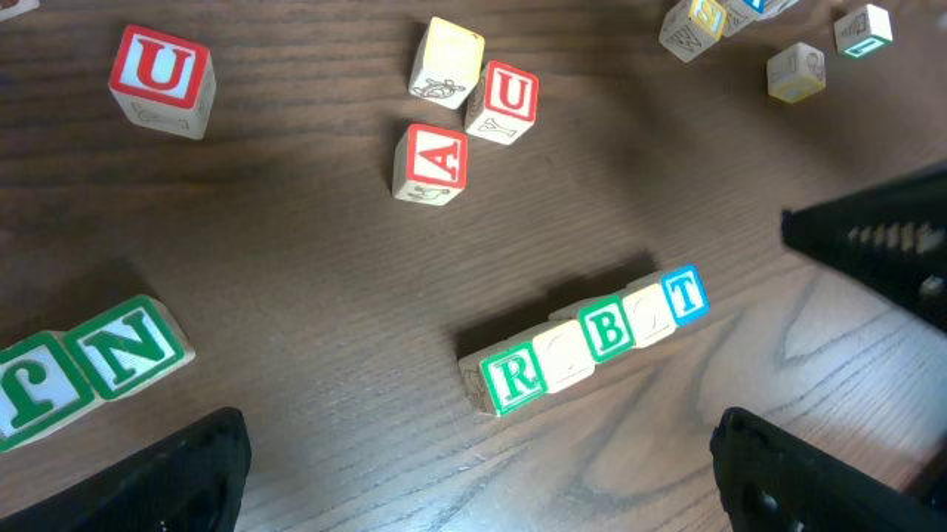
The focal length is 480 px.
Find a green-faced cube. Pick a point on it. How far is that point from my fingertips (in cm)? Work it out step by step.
Where the fingertips would meet: at (472, 436), depth ≈ 9.5 cm
Green-faced cube: at (126, 346), depth ≈ 17.3 cm
Ahead = object depth - fingertip depth = 17.3 - 9.5 = 7.8 cm
Right of the fingertips ≈ -12.7 cm
Down from the fingertips ≈ -0.5 cm
Distance = sqrt(ahead^2 + right^2 + down^2) = sqrt(7.8^2 + (-12.7)^2 + (-0.5)^2) = 14.9 cm
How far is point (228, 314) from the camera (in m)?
0.216
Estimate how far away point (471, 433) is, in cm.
25.0
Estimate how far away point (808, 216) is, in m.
0.220
